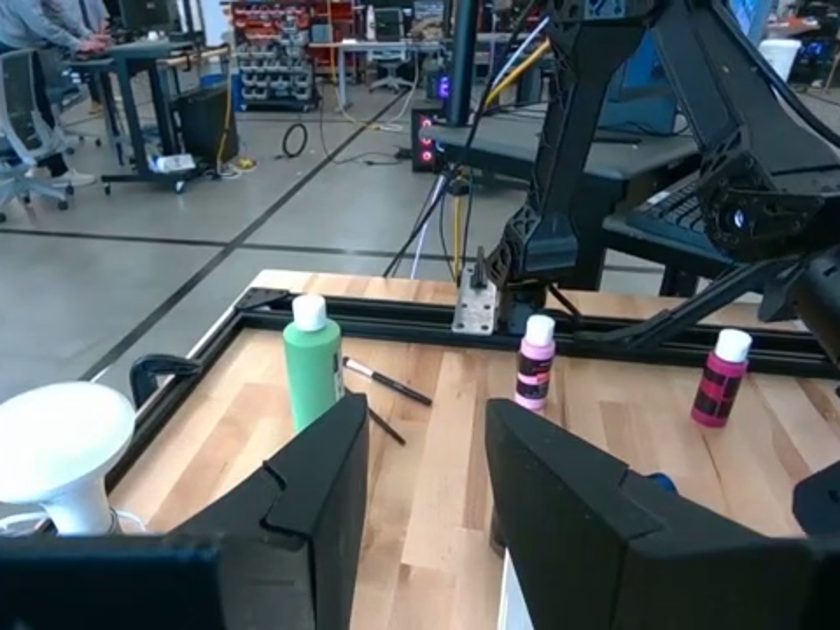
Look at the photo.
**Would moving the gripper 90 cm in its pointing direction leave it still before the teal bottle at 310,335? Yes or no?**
no

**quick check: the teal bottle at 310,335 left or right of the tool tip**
left

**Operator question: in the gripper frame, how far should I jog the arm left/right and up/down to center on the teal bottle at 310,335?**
left by 6.7 cm / down by 12.0 cm

